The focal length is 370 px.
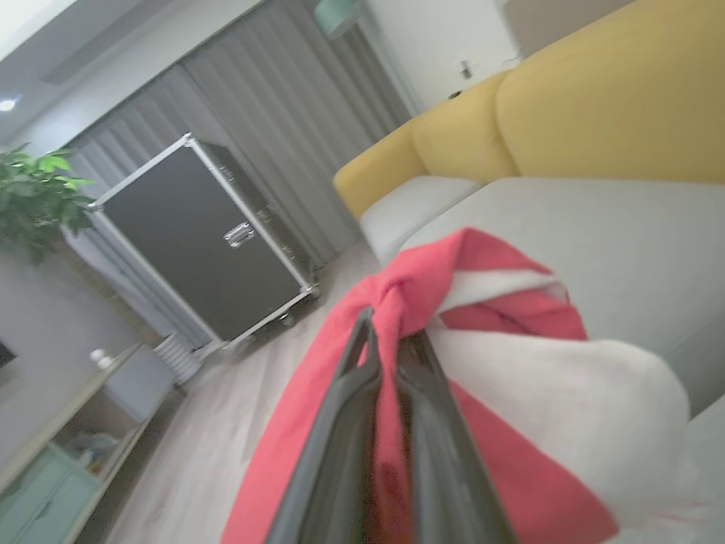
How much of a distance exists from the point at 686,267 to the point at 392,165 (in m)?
2.221

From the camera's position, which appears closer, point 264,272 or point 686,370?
point 686,370

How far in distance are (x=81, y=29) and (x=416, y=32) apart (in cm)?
221.2

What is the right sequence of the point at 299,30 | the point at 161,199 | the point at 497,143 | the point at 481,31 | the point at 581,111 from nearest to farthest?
the point at 581,111 < the point at 497,143 < the point at 481,31 < the point at 161,199 < the point at 299,30

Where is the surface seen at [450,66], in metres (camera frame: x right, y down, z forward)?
(0.514, -1.202, 2.159)

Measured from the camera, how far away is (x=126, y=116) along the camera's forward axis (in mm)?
3133

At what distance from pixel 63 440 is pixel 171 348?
0.918m

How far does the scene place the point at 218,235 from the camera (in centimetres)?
233.7

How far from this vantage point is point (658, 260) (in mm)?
564

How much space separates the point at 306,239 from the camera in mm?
3528

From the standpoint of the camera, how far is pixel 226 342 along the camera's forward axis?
2.505 meters

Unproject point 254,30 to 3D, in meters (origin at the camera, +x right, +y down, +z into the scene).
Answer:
(-0.868, -1.955, 3.085)

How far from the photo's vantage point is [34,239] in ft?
8.647

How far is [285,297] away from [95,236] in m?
1.985

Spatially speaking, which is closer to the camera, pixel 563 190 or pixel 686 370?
pixel 686 370

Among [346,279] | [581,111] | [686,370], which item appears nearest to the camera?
[686,370]

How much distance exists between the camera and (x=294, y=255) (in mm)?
2720

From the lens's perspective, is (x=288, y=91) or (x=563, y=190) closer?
(x=563, y=190)

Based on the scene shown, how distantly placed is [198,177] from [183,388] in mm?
1576

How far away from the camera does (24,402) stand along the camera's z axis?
78.64 inches

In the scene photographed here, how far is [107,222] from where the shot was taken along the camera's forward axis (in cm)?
222.1

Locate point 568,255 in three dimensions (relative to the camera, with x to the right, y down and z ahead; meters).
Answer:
(0.412, -0.034, 0.713)

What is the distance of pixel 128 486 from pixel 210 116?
2.747 metres
